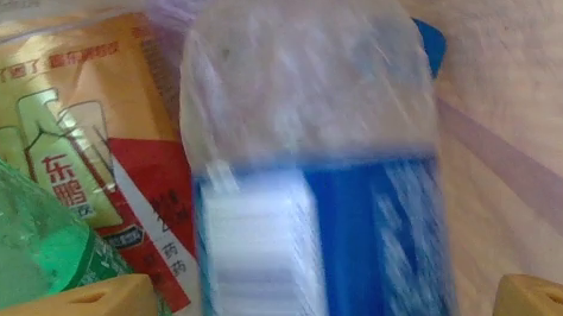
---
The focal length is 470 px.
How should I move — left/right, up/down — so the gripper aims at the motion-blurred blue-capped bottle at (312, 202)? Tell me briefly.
Roughly 2 mm to the left and 25 mm up.
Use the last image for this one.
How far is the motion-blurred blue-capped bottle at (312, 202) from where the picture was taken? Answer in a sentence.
I'd estimate 80 mm.
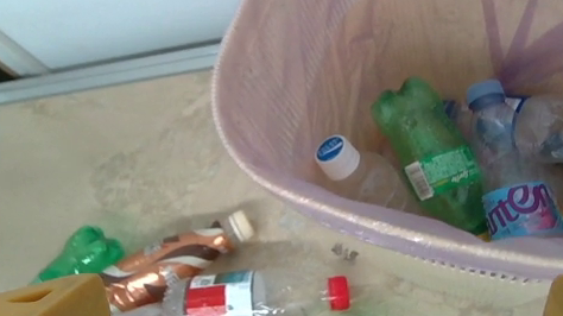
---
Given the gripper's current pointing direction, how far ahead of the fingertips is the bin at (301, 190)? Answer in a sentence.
It's 105 mm.
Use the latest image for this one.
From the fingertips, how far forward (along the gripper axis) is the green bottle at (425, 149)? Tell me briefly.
271 mm along the approach axis.
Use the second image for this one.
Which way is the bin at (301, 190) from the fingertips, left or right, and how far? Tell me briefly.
Just about 11 mm to the left.
